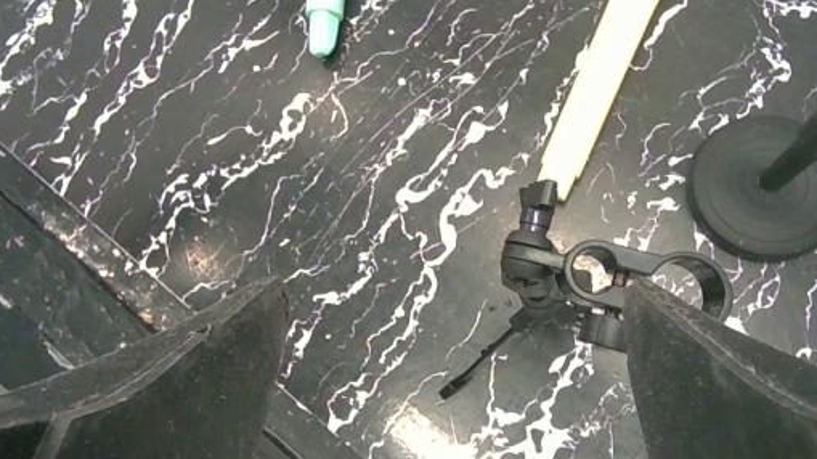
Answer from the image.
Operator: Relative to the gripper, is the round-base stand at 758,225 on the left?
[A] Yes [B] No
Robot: B
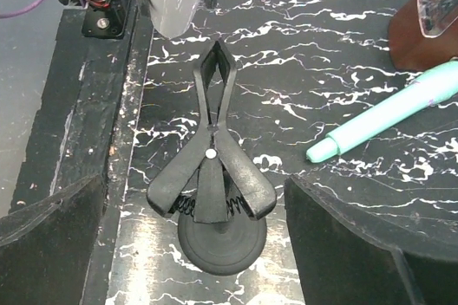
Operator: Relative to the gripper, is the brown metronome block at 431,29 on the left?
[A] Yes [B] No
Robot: B
